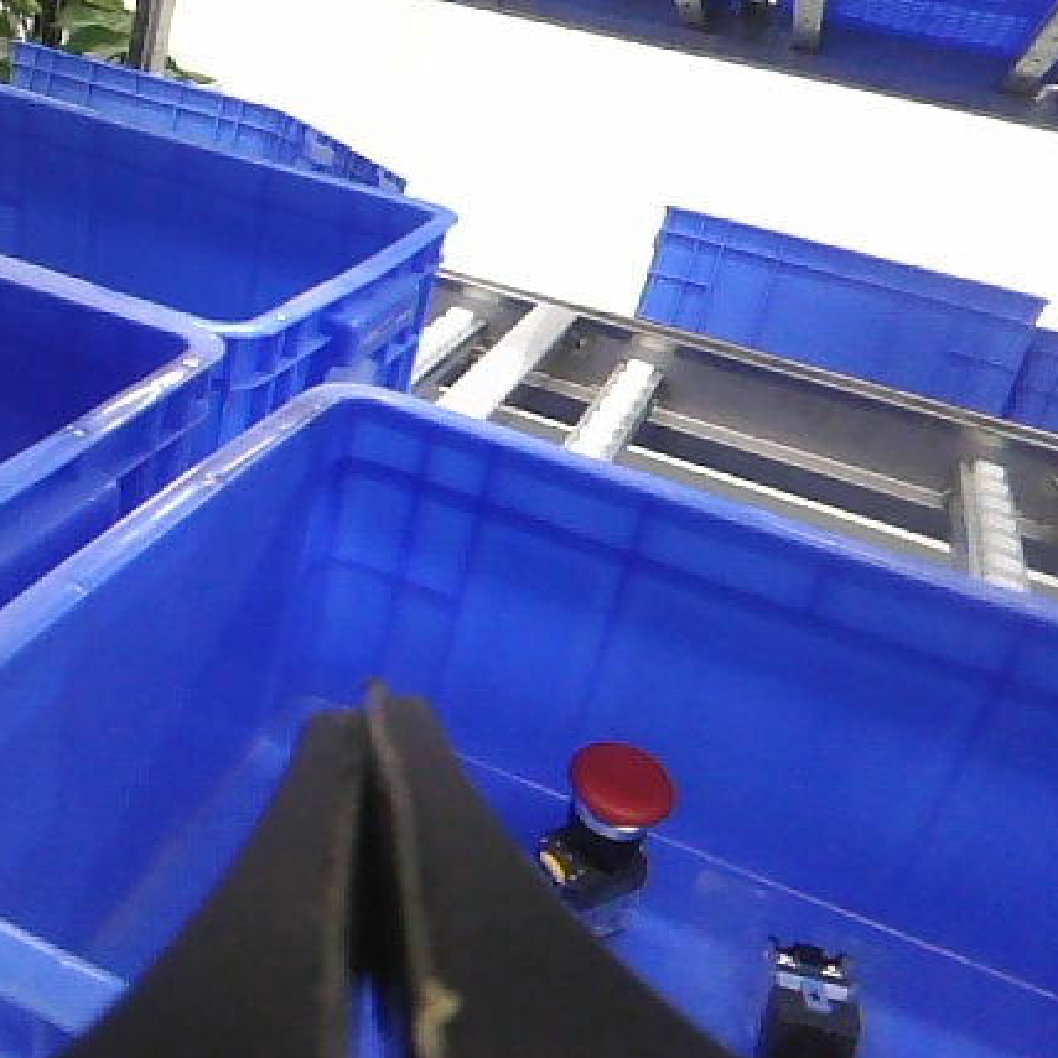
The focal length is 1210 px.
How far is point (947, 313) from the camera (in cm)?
102.9
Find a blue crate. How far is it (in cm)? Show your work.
Location: (922, 330)
Endpoints: (824, 368), (855, 253)
Apparent size = √((855 − 824)² + (368 − 253)²) = 119 px
Real size ≈ 10.2 cm
Depth = focal length × real size / apparent size = 1210 × 10.2 / 119 = 103.7 cm
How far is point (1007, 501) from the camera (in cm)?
102.2
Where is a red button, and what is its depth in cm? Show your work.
Location: (625, 786)
Endpoints: (571, 785), (672, 785)
Apparent size = 672 − 571 = 101 px
Real size ≈ 3.6 cm
Depth = focal length × real size / apparent size = 1210 × 3.6 / 101 = 43.1 cm
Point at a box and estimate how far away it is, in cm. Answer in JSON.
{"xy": [893, 739], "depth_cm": 44.7}
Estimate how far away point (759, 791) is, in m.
0.476
